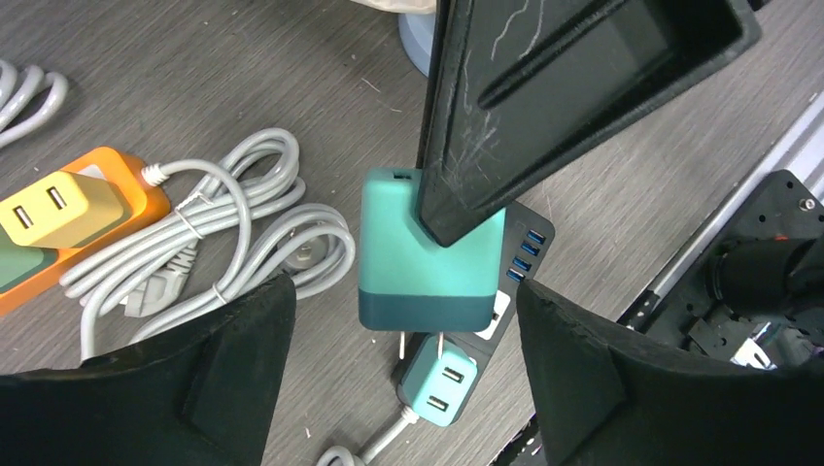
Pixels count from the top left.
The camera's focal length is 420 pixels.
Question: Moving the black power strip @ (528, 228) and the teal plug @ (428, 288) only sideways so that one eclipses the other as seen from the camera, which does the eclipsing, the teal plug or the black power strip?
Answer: the teal plug

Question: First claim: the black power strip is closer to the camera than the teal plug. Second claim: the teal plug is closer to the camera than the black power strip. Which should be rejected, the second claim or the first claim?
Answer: the first claim

